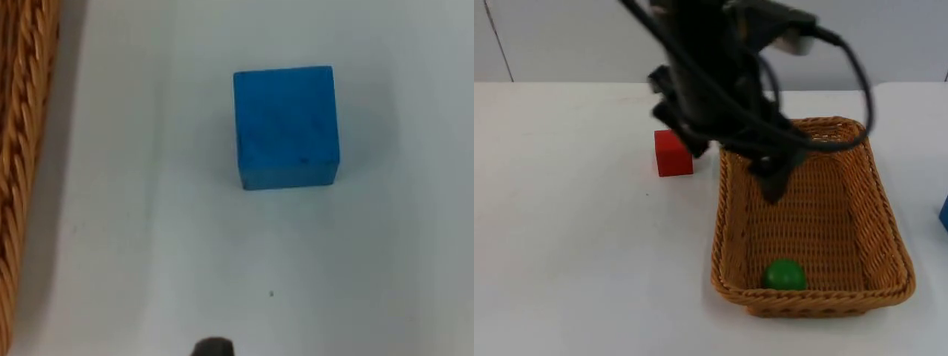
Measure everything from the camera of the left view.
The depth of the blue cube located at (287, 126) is 13 inches.
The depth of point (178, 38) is 15 inches.
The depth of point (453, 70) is 15 inches.
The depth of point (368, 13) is 15 inches.
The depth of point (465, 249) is 14 inches.
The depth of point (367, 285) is 14 inches.
